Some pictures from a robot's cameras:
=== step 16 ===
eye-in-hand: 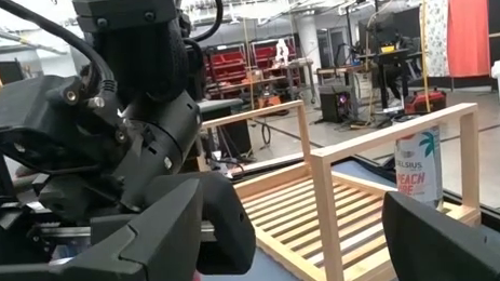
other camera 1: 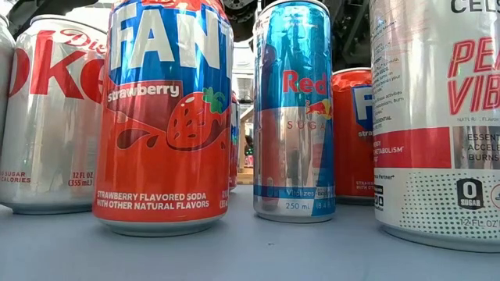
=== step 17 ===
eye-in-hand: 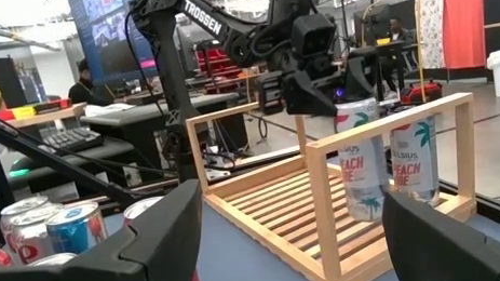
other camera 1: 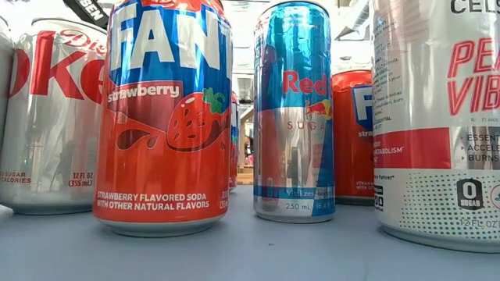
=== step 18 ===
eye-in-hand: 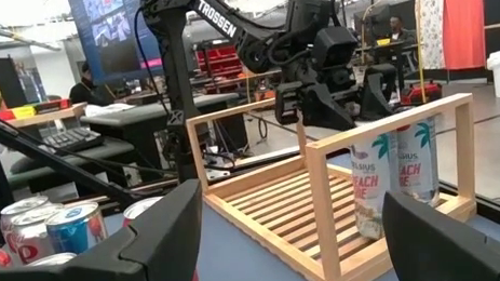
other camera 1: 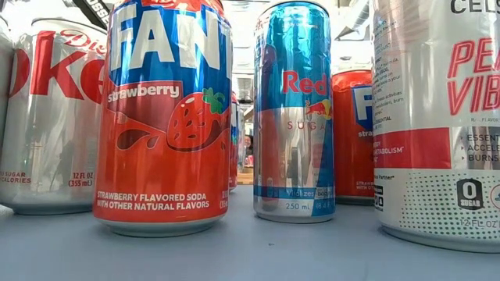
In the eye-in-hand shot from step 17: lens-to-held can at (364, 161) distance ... 0.4 m
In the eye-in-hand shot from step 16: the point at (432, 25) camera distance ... 5.4 m
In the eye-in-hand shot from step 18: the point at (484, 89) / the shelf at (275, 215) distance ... 6.4 m
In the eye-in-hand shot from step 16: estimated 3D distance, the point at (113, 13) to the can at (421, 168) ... 0.4 m
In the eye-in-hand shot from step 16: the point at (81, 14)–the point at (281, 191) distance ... 0.6 m
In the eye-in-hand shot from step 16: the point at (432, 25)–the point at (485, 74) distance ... 1.1 m
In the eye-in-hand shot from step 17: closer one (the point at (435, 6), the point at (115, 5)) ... the point at (115, 5)
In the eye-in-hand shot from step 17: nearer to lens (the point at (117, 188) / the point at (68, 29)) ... the point at (117, 188)
